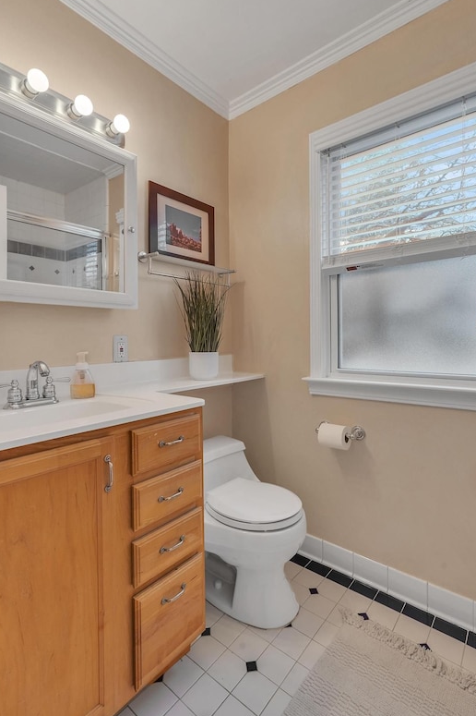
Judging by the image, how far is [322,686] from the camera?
4.21 ft

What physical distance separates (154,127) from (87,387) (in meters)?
1.31

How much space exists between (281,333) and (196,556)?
1.15 m

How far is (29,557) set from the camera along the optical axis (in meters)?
0.90

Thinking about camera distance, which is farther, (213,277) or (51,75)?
(213,277)

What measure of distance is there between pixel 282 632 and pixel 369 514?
24.1 inches

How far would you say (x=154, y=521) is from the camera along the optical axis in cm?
118

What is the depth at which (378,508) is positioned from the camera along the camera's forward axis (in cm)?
173

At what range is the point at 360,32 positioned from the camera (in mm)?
1629

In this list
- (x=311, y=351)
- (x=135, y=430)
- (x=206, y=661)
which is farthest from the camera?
(x=311, y=351)

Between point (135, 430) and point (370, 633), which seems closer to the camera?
point (135, 430)

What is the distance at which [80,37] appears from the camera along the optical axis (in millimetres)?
1513

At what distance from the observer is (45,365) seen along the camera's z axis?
133 cm

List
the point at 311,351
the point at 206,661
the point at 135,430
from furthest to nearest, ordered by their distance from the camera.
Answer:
1. the point at 311,351
2. the point at 206,661
3. the point at 135,430

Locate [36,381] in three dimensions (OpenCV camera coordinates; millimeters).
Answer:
(-707, 78, 1335)

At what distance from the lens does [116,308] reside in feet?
5.33

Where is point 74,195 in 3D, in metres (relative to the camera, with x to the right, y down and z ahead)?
(-0.66, -0.66, 1.49)

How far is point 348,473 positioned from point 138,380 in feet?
3.60

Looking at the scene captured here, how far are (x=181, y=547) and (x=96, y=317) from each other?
96 centimetres

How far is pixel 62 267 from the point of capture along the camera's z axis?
4.75 feet

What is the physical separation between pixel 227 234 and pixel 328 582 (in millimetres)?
1927

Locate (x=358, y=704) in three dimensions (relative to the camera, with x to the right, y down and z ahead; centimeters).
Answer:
(38, 109, 122)
